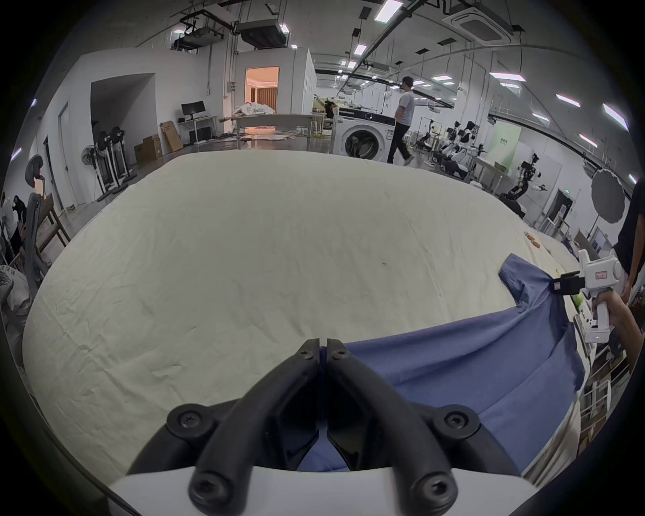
Is distance camera to the point at (361, 259) smaller than 5 inches? (yes/no)
=> No.
From the camera's point of view, is the point at (329, 259) more than 30 inches away? (yes/no)
=> No.
i need the depth for the point at (488, 232)
=> It's about 17.8 inches away.
